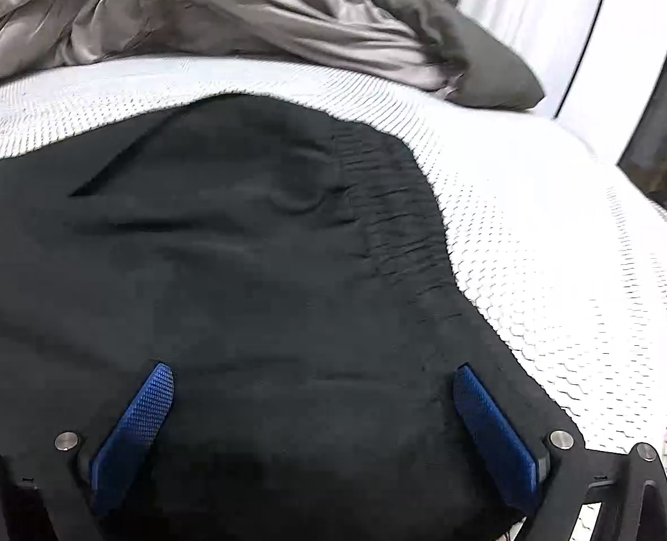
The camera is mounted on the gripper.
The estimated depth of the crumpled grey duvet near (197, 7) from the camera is 0.46m.
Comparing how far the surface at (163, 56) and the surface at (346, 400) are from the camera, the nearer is the surface at (346, 400).
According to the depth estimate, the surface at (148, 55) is 0.49m from the camera.
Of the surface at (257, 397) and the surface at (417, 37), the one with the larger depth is the surface at (417, 37).
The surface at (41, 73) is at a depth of 0.39m.
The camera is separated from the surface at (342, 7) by 0.49m.
